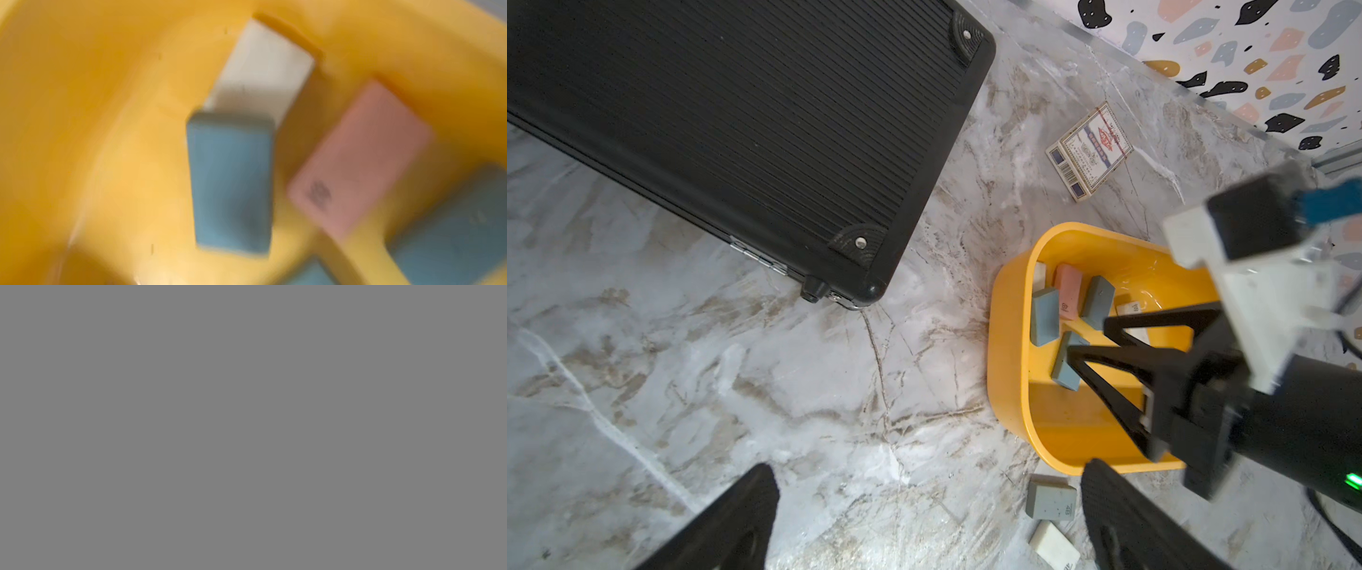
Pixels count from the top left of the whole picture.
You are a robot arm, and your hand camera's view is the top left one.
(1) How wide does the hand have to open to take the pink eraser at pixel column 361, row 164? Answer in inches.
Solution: 1.0 in.
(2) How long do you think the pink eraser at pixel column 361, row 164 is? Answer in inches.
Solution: 1.7 in.
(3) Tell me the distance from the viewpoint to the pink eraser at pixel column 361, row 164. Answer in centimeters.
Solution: 11.8 cm.
